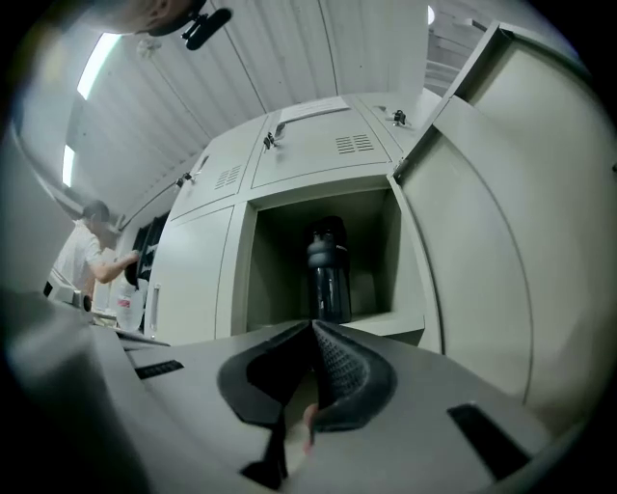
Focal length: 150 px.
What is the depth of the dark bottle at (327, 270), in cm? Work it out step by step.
True size ≈ 7.6 cm
Opposite edges: (307, 271), (349, 269)
Size in the image = √((349 - 307)² + (271 - 269)²) = 42 px
Depth = focal length · true size / size in the image = 150 · 7.6 / 42 = 27.1 cm
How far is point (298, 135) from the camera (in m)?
0.31
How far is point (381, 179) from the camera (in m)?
0.22
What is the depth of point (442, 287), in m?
0.13
